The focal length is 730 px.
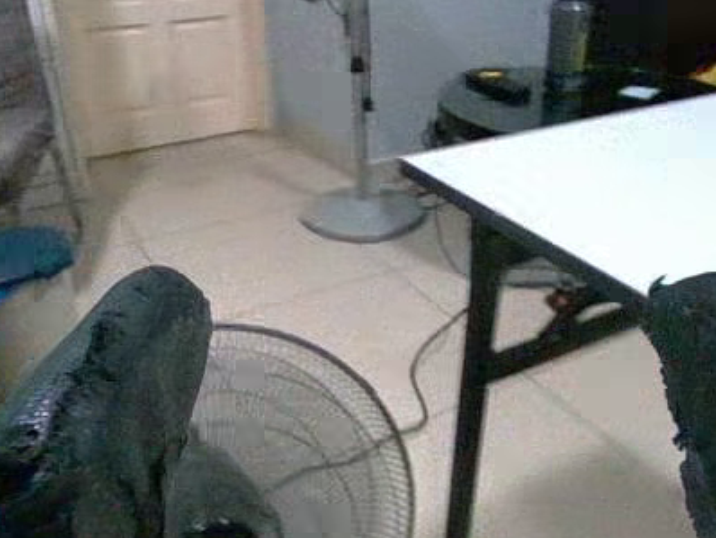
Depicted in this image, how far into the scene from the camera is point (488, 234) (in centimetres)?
59.9

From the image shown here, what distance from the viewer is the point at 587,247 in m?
0.488

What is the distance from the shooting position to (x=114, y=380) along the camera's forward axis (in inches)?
2.89

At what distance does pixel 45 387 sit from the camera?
0.069 m

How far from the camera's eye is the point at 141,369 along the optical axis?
0.258 feet

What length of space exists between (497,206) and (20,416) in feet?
1.678

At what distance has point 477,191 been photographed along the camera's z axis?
58.6 centimetres

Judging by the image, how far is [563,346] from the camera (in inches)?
28.99

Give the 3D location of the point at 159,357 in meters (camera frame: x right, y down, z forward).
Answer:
(-0.022, 0.010, 0.083)

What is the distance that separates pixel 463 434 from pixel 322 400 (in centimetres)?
14.9

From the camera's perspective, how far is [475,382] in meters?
0.690

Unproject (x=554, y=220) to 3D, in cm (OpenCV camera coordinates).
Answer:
(14.6, -3.6, 53.0)

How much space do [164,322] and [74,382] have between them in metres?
0.017

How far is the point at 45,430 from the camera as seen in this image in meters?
0.065

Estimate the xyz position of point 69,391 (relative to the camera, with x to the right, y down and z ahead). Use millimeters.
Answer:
(-27, 11, 69)
